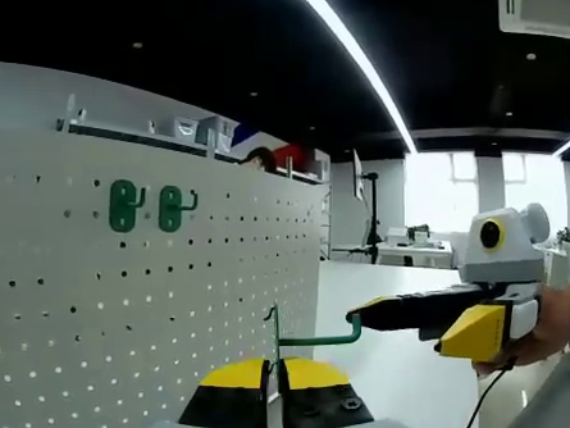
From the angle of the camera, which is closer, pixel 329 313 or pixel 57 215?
pixel 57 215

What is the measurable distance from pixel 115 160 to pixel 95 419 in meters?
0.245

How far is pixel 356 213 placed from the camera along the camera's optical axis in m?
5.077

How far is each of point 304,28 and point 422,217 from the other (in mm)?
4080

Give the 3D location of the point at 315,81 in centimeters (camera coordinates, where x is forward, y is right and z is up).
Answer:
(310.7, 40.0, 166.6)

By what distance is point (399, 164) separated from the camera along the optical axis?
5.196 meters

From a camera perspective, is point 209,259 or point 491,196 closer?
point 209,259

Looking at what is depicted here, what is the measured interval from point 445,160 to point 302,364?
5.810 m

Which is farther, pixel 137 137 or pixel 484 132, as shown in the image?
pixel 484 132

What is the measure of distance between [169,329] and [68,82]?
2900mm

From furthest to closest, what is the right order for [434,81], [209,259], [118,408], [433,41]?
[434,81] → [433,41] → [209,259] → [118,408]

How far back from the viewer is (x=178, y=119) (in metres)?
2.417

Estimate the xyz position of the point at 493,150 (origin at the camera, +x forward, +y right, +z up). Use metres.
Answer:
(4.265, 4.326, 1.381)

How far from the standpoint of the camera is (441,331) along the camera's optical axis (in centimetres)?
18.8

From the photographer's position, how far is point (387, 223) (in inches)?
200.70

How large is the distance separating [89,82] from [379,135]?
4664mm

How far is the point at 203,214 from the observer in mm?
281

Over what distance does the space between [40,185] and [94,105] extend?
2.783m

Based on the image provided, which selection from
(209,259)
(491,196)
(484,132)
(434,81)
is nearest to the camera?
(209,259)

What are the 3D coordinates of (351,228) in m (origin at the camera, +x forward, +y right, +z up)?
(5.058, 1.270, -0.271)

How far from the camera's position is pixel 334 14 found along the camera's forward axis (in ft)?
5.406

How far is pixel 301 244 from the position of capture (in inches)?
17.86

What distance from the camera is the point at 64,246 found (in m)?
0.157
